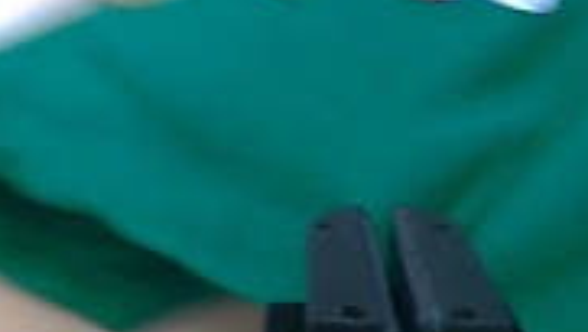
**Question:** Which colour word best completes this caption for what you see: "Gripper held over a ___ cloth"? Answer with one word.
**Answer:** Green

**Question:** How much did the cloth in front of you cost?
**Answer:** I can't tell what the cloth cost just from looking at it.

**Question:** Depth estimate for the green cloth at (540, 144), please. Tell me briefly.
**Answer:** It's about 229 mm away.

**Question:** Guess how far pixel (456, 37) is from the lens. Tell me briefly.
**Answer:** Roughly 261 mm from the viewpoint.

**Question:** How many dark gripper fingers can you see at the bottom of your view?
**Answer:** I can see two dark gripper fingers.

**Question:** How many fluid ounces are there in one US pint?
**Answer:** There are 16 US fluid ounces in one US pint.

